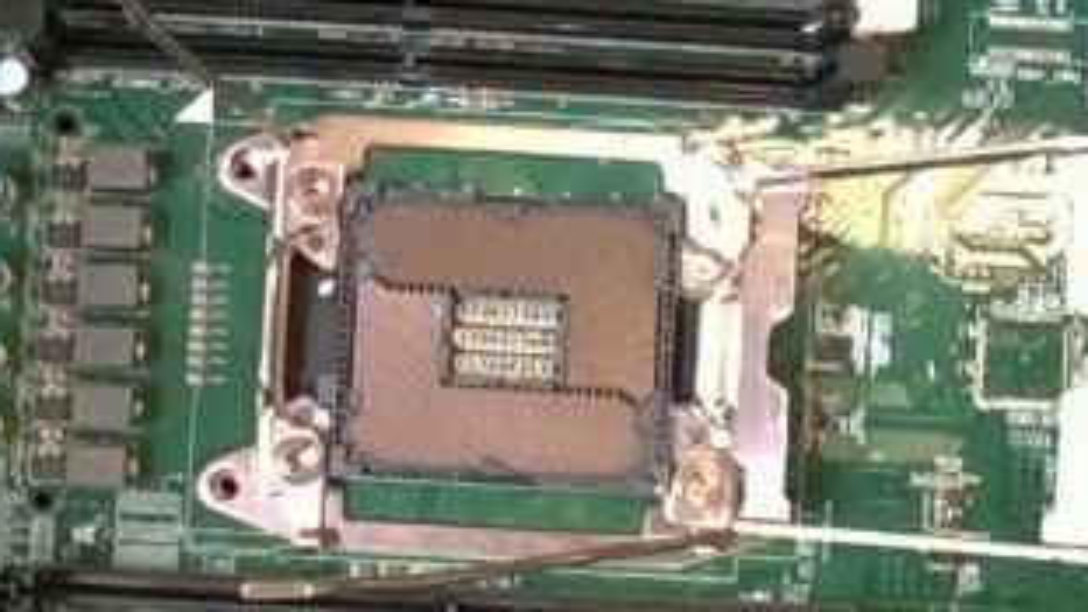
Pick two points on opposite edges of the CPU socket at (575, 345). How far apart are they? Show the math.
True size ~ 8.6 cm
Endpoints: (265, 329), (768, 356)
Apparent size = sqrt((768 - 265)**2 + (356 - 329)**2) = 504 px
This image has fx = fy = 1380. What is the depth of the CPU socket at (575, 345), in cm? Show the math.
Distance from the camera = focal length * true size / apparent size = 1380 * 8.6 / 504 = 23.5 cm
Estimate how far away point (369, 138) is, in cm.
24.4
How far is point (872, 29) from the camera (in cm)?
23.0
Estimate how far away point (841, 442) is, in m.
0.244
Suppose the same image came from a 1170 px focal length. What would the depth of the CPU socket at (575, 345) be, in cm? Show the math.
Distance from the camera = focal length * true size / apparent size = 1170 * 8.6 / 504 = 20.0 cm
